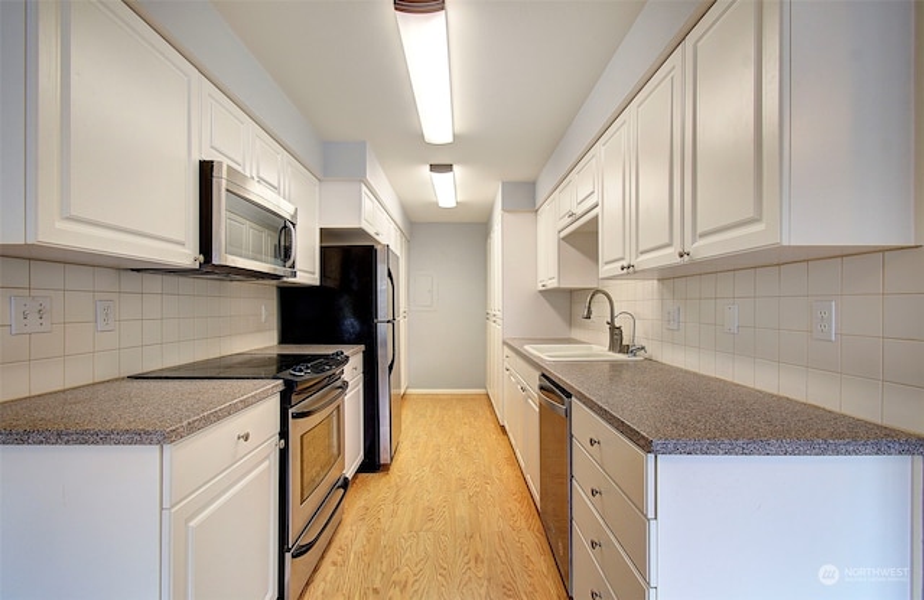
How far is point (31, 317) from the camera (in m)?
1.30
